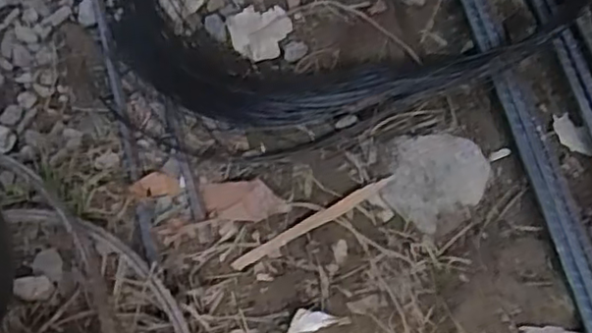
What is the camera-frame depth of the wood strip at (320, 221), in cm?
58.0
